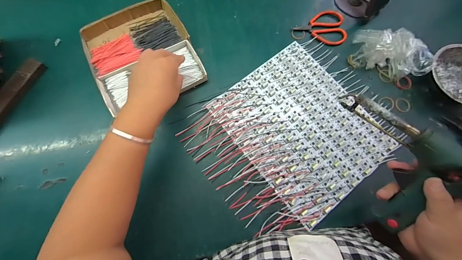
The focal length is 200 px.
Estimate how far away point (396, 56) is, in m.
0.354
